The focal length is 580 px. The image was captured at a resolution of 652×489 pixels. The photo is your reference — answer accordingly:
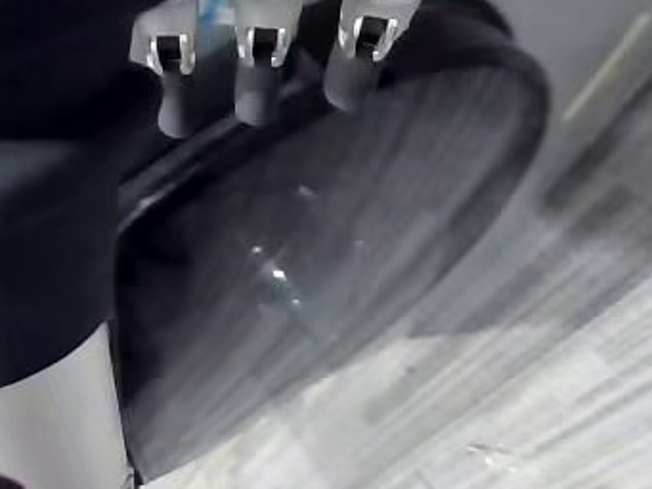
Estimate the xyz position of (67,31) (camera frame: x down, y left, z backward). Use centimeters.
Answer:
(-1.8, 2.2, -4.5)

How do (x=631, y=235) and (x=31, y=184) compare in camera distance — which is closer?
(x=31, y=184)

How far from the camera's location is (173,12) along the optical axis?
0.12m

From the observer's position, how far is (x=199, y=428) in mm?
440

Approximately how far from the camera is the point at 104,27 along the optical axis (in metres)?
0.05

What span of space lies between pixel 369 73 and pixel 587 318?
0.61 metres

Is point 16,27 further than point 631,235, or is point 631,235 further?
point 631,235

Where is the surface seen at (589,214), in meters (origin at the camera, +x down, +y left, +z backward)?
(-0.034, -0.277, -0.664)

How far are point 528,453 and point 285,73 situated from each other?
0.73m

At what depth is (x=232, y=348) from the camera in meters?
0.36

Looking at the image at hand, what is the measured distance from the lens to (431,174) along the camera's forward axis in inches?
13.32

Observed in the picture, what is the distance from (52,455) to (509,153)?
0.35 meters

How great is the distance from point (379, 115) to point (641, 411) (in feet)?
1.89

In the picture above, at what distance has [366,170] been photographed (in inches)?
11.27

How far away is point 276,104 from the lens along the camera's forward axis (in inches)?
6.53

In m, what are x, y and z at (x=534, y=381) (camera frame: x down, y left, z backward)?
(0.159, -0.243, -0.753)

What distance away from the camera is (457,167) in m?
0.35

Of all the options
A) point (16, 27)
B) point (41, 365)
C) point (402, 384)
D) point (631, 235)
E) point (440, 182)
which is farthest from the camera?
point (402, 384)

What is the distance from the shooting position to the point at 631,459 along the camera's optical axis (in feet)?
2.30

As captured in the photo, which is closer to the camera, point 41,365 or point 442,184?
point 41,365

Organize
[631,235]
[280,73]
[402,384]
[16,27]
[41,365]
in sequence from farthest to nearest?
[402,384] > [631,235] > [280,73] > [41,365] > [16,27]

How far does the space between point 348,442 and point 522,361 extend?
1.186 feet

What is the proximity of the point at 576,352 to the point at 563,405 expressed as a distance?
0.07m
